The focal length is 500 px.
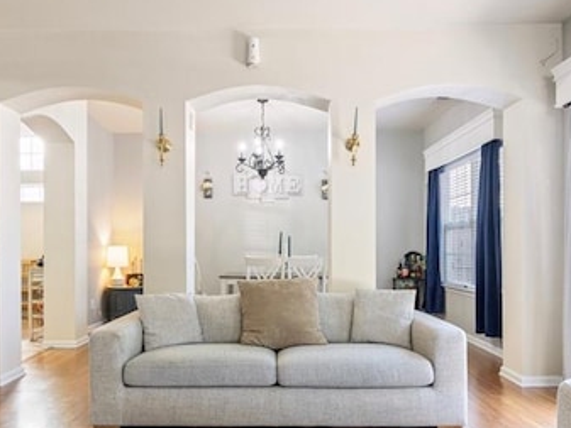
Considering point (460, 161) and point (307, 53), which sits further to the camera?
point (460, 161)

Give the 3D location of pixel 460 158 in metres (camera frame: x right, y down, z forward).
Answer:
(2.05, -0.64, 6.06)

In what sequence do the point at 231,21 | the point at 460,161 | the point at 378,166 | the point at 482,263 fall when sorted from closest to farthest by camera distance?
the point at 231,21 < the point at 482,263 < the point at 460,161 < the point at 378,166

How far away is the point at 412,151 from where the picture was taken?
7516 millimetres

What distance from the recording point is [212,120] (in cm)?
701

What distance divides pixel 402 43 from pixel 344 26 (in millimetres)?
476

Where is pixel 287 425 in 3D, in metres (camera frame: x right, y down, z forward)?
(0.01, 1.24, 2.82)

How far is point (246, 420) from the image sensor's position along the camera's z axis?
2.79m

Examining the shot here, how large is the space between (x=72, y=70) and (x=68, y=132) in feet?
4.61

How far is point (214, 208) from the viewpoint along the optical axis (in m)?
7.47

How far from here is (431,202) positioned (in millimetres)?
6851

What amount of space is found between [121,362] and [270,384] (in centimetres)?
88

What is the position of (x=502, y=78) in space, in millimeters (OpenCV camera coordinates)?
(1686, -1041, 4080)

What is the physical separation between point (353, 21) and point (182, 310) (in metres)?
2.51

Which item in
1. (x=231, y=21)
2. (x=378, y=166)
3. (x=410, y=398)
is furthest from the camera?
(x=378, y=166)

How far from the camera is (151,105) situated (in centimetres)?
400

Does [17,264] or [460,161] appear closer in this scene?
[17,264]

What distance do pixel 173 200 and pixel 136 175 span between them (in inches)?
148

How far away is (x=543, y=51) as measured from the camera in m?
4.10

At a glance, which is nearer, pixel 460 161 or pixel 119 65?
pixel 119 65

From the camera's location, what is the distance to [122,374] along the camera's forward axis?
2790mm

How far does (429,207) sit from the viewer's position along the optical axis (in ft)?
22.6

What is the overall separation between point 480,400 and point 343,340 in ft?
3.77
